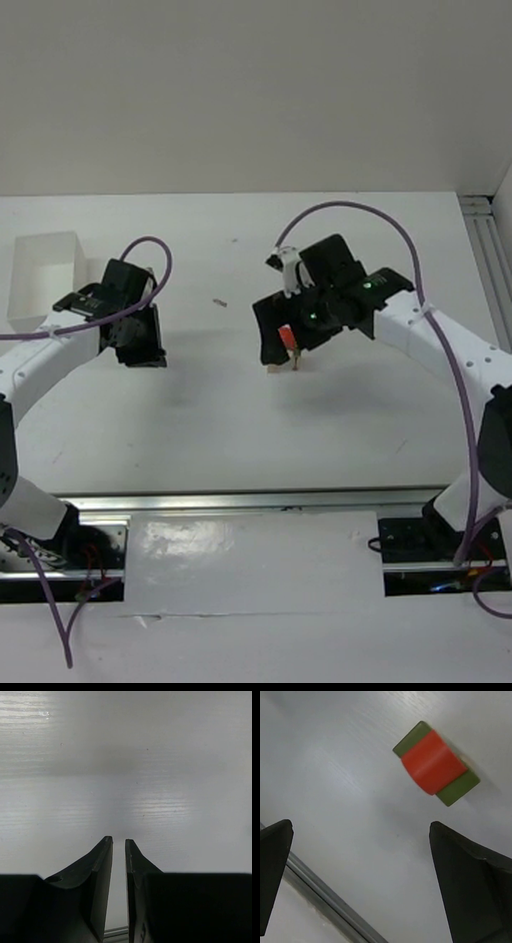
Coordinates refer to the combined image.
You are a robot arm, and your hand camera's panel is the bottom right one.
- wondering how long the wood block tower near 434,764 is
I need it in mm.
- about 59 millimetres
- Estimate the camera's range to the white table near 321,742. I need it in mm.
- about 290 millimetres
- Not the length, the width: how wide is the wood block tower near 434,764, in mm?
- about 31 millimetres
